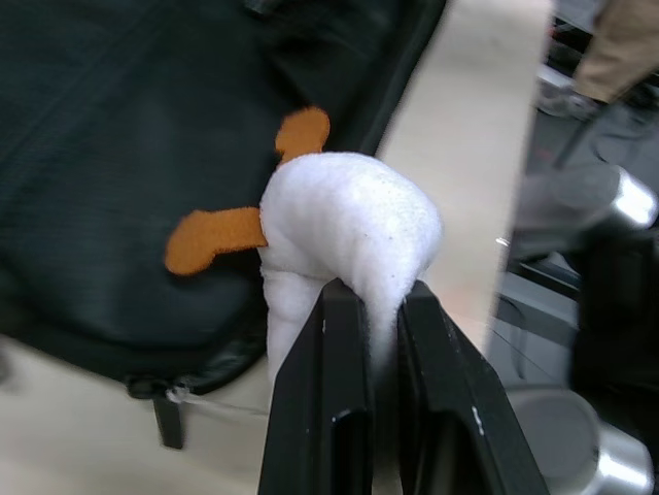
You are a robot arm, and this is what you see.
further back: the surface at (321, 312) or the surface at (300, 237) = surface at (300, 237)
range the surface at (300, 237) to the surface at (303, 293) (mm) = 14
Euclidean distance the surface at (303, 347) to the surface at (188, 443) (mm) = 87
